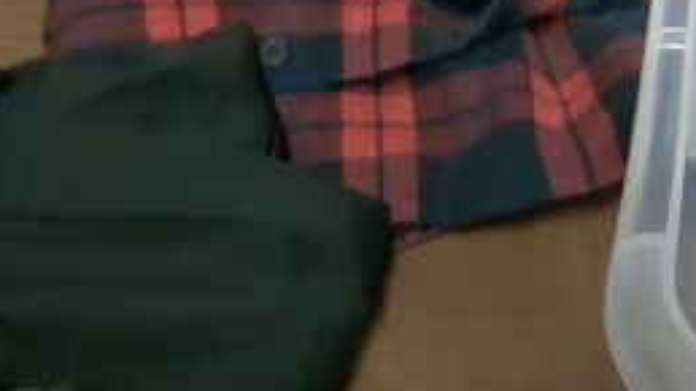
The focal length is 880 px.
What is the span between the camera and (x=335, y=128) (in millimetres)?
328

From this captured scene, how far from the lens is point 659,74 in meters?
0.163

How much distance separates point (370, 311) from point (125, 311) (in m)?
0.075

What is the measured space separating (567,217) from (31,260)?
6.96 inches

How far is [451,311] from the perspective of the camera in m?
0.291

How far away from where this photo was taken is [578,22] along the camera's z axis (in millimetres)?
350

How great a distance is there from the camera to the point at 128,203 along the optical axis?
0.288 m

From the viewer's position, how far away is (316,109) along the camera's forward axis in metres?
0.333

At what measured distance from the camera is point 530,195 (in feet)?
0.992

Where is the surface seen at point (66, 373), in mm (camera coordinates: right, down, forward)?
(-76, 48, 258)

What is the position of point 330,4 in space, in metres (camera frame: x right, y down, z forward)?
(-0.006, -0.076, 0.346)

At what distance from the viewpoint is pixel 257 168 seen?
294mm

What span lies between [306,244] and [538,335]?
0.080 metres

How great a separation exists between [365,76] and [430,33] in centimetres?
3.0

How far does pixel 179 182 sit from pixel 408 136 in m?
0.084

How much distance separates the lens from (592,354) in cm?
27.1

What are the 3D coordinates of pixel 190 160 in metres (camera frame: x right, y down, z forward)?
(-0.050, -0.012, 0.297)
